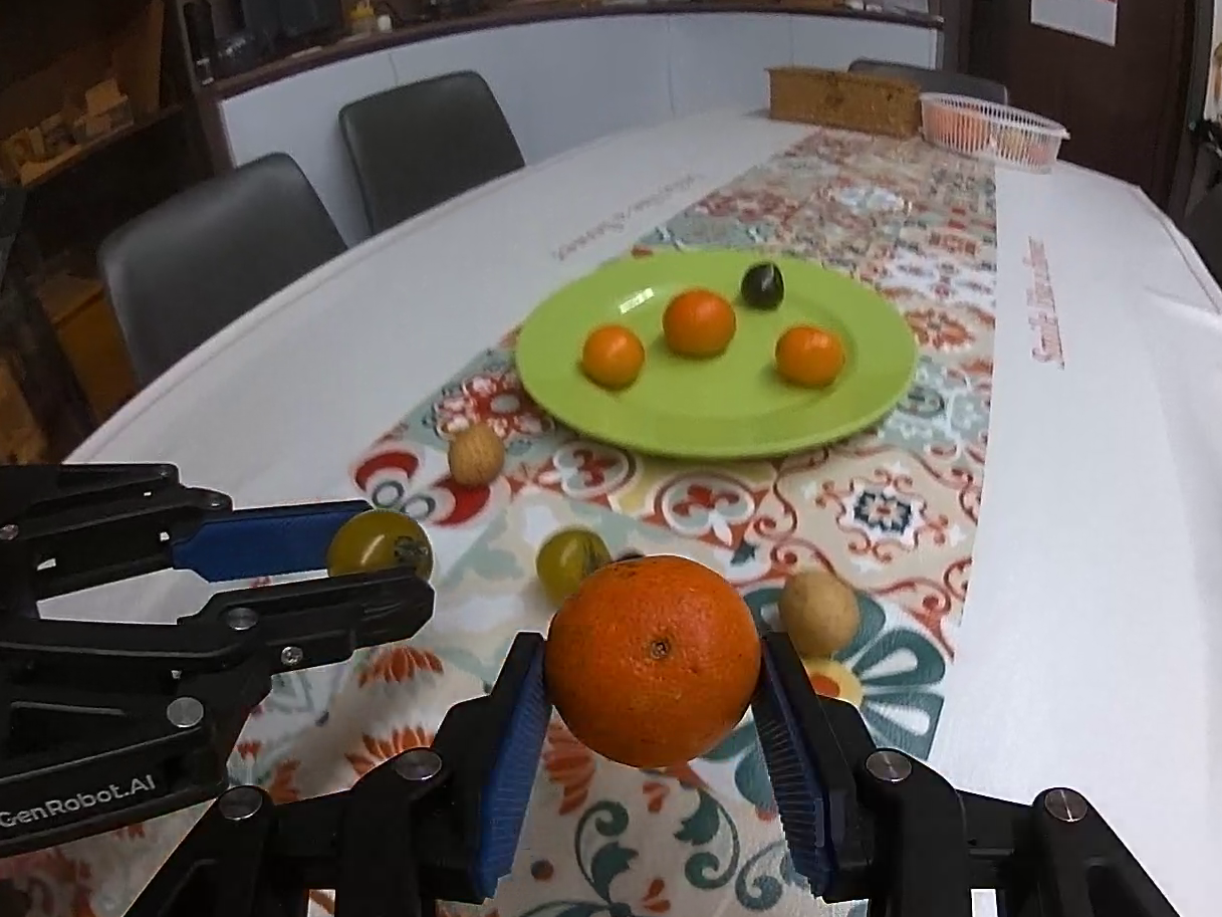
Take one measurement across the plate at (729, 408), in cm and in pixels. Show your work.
True size ≈ 21.2 cm
Edges: (516, 355), (916, 355)
Size in pixels = 916 - 516 = 400 px
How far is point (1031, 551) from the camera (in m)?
0.226
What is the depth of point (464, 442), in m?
0.264
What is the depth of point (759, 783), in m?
0.169
